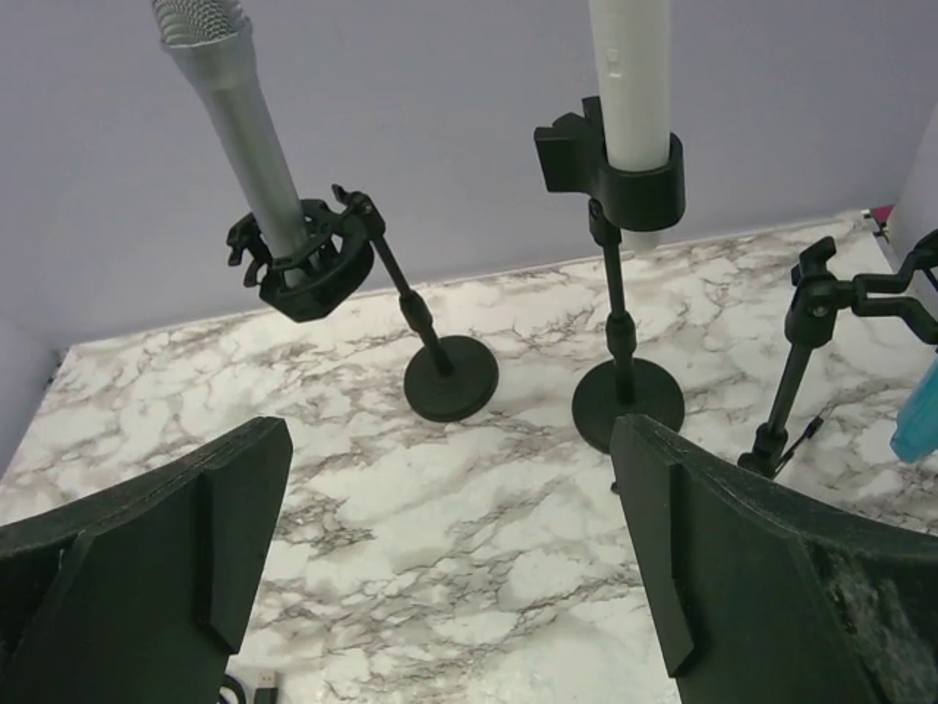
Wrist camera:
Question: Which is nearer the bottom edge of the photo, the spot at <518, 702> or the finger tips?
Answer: The spot at <518, 702>.

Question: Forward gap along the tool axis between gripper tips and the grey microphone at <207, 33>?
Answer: 24 centimetres.

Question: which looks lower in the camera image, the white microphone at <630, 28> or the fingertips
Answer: The fingertips.

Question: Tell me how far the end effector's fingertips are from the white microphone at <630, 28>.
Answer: 20 centimetres.

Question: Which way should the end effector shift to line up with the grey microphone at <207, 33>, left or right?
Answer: Left.

